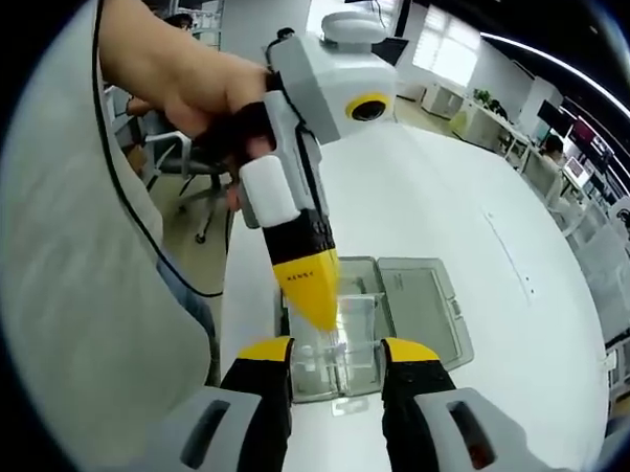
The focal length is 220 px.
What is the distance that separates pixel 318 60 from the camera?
85 millimetres

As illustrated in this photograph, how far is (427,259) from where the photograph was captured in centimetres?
29.8

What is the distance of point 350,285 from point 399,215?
186 mm

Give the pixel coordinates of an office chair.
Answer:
[187,190]

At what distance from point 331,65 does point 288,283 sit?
0.112 m

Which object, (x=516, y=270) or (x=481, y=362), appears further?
(x=516, y=270)

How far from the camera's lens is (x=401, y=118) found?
300.1 centimetres

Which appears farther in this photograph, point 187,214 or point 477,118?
point 477,118

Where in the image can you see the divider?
[358, 316]

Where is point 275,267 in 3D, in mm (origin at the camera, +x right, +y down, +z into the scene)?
(-20, 16, 109)

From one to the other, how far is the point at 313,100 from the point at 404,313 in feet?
0.849

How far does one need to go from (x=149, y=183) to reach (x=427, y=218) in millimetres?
1933

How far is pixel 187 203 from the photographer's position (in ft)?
4.598

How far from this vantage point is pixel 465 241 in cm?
37.6

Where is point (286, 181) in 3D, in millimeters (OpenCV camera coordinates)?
(-13, -24, 96)

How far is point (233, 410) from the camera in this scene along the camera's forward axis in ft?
0.154

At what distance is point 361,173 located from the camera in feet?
1.554

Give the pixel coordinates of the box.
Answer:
[329,382]

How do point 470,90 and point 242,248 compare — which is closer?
point 242,248

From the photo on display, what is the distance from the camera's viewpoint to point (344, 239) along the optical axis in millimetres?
348
